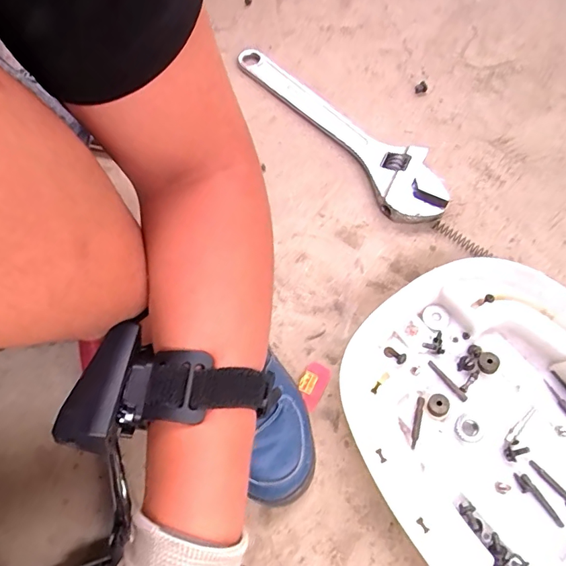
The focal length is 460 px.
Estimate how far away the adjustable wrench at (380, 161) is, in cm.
58.3
